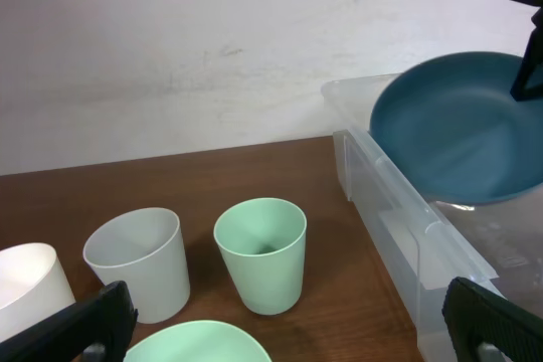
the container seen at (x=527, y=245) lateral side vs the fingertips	Right.
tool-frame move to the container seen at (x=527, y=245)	Right: 24 cm, down: 13 cm, forward: 20 cm.
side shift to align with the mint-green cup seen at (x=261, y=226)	Left: 3 cm.
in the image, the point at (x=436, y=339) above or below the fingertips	Below.
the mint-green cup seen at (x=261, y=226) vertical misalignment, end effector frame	Down: 10 cm.
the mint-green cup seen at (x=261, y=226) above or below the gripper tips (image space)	Above.
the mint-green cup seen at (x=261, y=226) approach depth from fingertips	19 cm.
